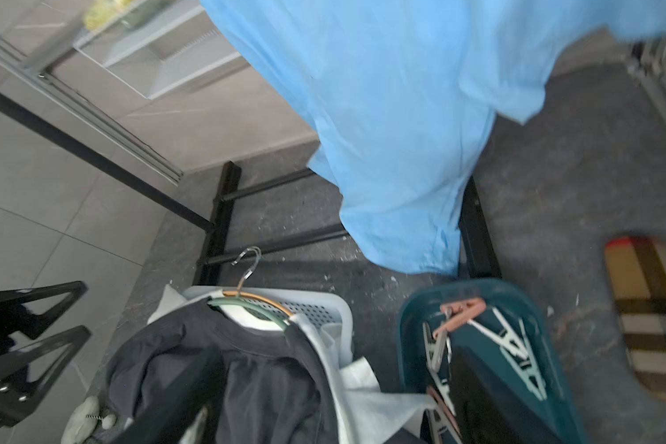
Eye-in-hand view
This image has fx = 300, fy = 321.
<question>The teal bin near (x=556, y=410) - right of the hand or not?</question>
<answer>Yes</answer>
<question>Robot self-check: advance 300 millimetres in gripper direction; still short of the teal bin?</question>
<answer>No</answer>
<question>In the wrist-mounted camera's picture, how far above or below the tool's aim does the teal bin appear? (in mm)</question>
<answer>Down by 252 millimetres</answer>
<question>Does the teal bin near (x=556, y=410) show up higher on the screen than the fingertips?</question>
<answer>No</answer>
